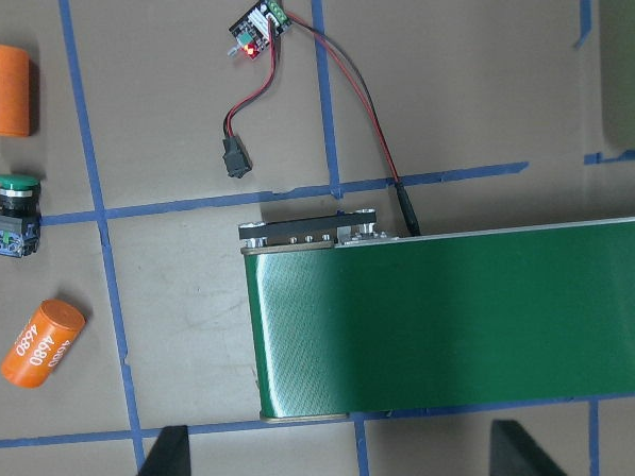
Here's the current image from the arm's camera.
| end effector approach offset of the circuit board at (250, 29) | 13.0 in. |
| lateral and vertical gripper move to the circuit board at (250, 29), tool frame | Left by 2.3 in / up by 9.3 in. |
